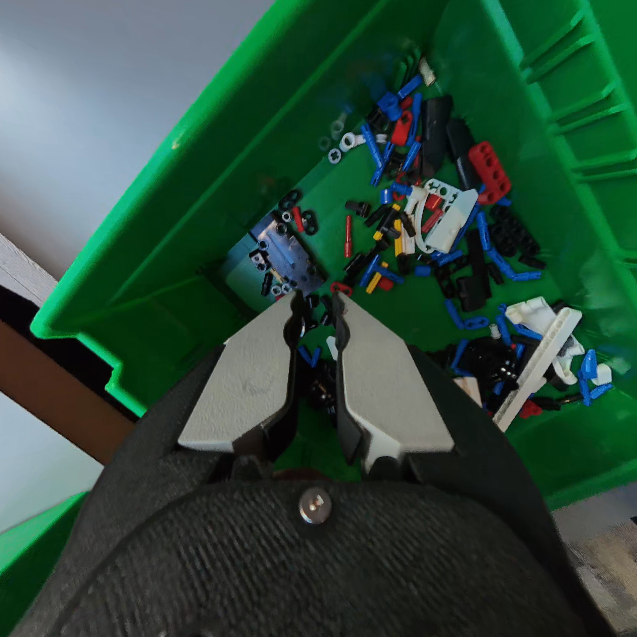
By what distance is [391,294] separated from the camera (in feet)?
0.62

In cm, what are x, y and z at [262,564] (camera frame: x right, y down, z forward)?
(-0.9, 3.9, 4.3)

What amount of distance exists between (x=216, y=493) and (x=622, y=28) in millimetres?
157

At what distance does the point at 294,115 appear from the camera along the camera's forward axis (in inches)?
3.91

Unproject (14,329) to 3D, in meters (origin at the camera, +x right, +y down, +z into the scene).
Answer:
(-0.197, 0.007, 0.173)

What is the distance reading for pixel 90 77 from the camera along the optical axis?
0.515 ft

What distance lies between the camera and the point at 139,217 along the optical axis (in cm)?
8.8

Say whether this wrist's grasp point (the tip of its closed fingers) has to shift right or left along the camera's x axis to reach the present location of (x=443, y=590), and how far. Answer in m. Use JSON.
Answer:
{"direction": "right", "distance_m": 0.019}

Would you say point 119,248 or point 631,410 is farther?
point 631,410

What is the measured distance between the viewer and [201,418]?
0.07 meters

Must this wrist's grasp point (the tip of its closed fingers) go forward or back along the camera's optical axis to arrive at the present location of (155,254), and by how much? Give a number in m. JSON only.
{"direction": "back", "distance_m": 0.037}

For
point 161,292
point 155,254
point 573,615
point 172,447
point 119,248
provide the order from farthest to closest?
point 161,292 → point 155,254 → point 119,248 → point 172,447 → point 573,615

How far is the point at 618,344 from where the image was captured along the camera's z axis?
163 millimetres

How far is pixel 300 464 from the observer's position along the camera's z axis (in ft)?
0.53

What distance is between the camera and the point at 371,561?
1.70 inches

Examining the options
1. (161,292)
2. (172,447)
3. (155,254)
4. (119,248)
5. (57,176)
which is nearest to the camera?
(172,447)

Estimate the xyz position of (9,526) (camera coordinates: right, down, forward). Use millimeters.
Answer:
(-225, 152, 195)

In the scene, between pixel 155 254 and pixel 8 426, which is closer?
pixel 155 254

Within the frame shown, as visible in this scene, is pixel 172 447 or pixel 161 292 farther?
pixel 161 292

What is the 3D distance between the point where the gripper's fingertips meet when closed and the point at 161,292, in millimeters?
90

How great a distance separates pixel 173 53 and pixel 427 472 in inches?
9.06

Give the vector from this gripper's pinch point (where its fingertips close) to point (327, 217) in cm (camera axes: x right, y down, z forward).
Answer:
(0.6, -5.1, 2.1)

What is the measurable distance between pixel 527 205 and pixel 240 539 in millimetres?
194

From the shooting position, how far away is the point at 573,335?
19.0 centimetres

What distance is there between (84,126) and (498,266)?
0.28 m

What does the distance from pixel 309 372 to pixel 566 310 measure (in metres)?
0.18

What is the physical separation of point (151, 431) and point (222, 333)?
0.11 metres
